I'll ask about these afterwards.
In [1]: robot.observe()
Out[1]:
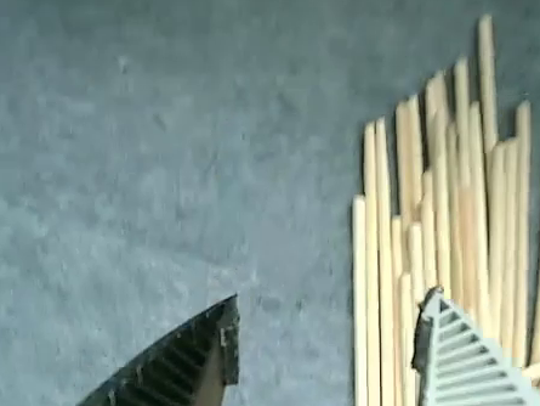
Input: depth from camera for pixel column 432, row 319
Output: 0.117 m
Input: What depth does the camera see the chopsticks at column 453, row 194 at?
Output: 0.246 m
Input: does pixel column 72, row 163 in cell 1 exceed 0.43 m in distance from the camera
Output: no
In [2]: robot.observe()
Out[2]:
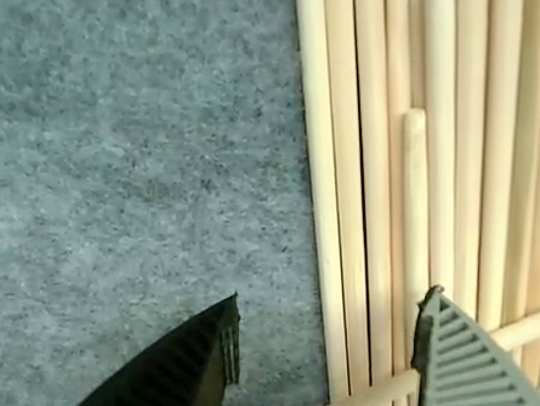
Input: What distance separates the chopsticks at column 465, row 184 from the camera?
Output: 0.121 m
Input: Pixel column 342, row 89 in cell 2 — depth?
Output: 0.117 m
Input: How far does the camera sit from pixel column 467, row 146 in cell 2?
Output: 0.117 m
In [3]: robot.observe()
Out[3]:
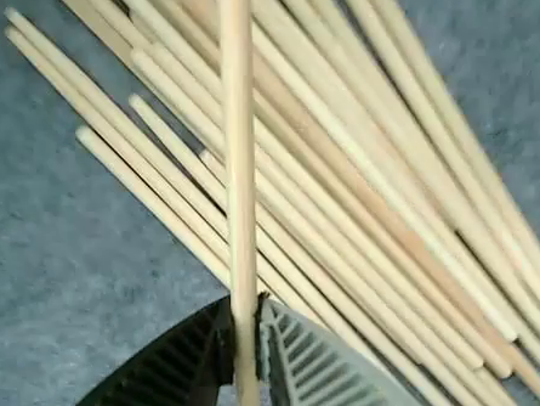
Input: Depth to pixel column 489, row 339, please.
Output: 0.190 m
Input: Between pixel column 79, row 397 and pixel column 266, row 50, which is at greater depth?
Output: pixel column 79, row 397
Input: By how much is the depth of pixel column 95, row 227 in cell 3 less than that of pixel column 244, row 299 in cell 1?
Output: 0.055 m
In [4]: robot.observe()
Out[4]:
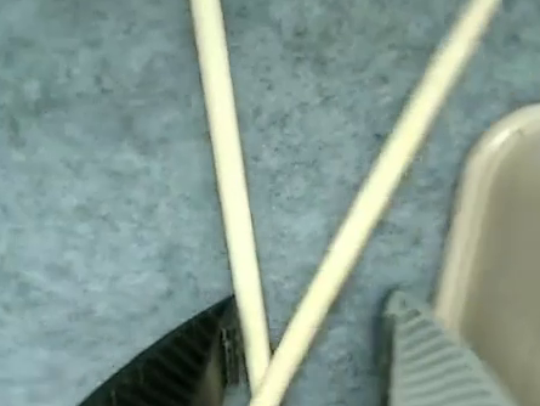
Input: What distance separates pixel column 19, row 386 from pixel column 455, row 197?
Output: 0.097 m
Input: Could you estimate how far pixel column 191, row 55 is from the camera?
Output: 0.102 m
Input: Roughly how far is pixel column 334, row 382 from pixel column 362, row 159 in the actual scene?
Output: 0.048 m
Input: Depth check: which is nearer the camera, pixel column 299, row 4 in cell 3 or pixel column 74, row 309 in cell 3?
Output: pixel column 299, row 4 in cell 3
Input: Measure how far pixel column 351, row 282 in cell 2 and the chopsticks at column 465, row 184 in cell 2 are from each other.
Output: 0.036 m
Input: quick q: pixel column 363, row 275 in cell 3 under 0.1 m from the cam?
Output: no
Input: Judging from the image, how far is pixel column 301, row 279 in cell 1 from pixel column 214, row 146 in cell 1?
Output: 0.074 m
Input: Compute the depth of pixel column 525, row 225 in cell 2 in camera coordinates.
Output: 0.125 m
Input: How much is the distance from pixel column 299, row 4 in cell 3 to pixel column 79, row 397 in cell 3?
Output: 0.171 m
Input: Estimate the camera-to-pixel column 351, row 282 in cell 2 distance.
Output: 0.136 m
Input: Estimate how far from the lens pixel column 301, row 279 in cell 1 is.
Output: 0.253 m
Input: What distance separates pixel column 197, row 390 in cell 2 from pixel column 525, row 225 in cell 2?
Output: 0.081 m
